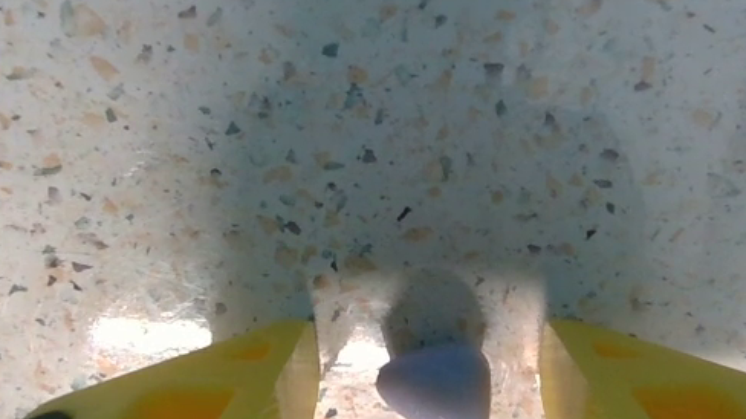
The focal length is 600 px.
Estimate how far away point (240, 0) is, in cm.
7.9
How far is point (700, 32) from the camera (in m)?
0.080
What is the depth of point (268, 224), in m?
0.088
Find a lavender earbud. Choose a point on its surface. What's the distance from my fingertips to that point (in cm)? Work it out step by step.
Where the fingertips would meet: pixel (428, 349), depth ≈ 9.3 cm
Lavender earbud: pixel (441, 393), depth ≈ 8.3 cm
Ahead = object depth − fingertip depth = 8.3 − 9.3 = -1.0 cm
Right of the fingertips ≈ 0.2 cm
Down from the fingertips ≈ 0.2 cm
Total distance = √(ahead² + right² + down²) = √((-1.0)² + 0.2² + 0.2²) = 1.0 cm
